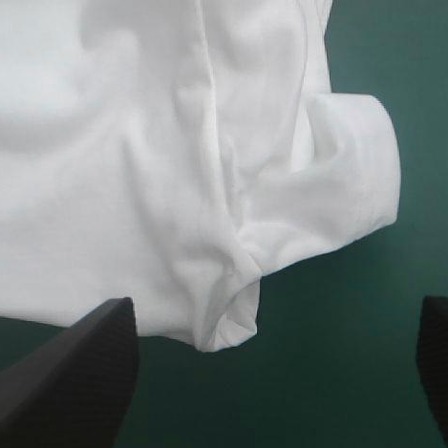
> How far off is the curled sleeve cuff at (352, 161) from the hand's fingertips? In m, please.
about 0.079 m
